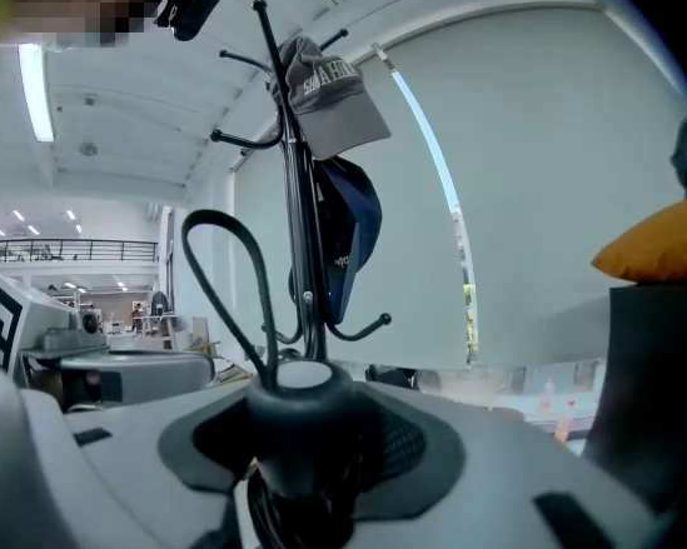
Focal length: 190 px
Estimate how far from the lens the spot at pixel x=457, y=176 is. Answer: 67.5 centimeters
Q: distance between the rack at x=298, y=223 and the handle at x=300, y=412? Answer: 21.7 centimeters
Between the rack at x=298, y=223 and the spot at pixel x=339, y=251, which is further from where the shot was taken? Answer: the spot at pixel x=339, y=251
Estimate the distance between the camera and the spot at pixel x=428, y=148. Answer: 73.5 centimeters
